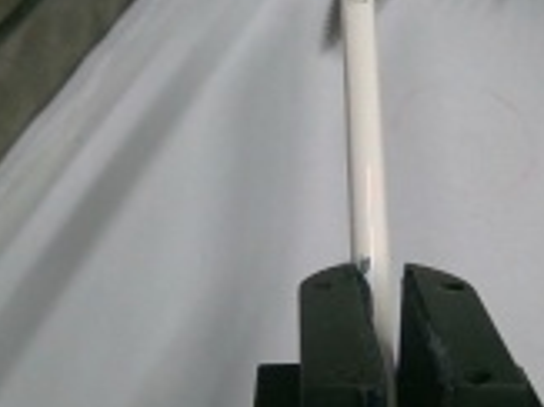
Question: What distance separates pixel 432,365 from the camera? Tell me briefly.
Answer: Pixel 432,365 has a depth from the camera of 0.080 meters.

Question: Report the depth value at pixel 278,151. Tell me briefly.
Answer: Along the camera's viewing axis, pixel 278,151 is 0.187 meters out.

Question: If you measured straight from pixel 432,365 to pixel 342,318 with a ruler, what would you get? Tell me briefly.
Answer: From pixel 432,365 to pixel 342,318 it is 0.014 meters.

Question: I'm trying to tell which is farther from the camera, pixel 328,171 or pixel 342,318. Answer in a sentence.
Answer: In terms of distance to the camera, between pixel 328,171 and pixel 342,318 the larger belongs to pixel 328,171.

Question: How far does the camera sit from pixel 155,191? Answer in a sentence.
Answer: Seen from the camera, pixel 155,191 lies at a depth of 0.177 meters.

